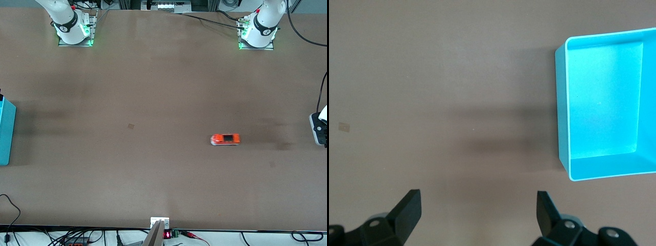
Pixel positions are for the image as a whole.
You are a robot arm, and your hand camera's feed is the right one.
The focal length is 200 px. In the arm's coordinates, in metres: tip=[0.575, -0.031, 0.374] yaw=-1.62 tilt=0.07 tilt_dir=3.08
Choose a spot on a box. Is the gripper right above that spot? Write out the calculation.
Box: pixel (561, 113)
Going straight down, the gripper lands at: (488, 119)
Gap right in the picture: about 0.179 m
Gap up in the picture: about 0.022 m
Picture right, in the arm's axes = (cos(yaw), sin(yaw)) = (cos(-1.62), sin(-1.62)) = (-0.049, -0.999)
Picture up, in the arm's axes = (-sin(yaw), cos(yaw)) = (0.999, -0.049)
Move = gap right * picture right + gap up * picture up = 0.179 * (-0.049, -0.999) + 0.022 * (0.999, -0.049) = (0.013, -0.180) m
New position = tip + move = (0.575, -0.031) + (0.013, -0.180) = (0.588, -0.211) m
Distance to move = sqrt(0.013^2 + (-0.180)^2) = 0.180 m
Lined up (within 0.02 m)? 0.180 >= 0.02, so no
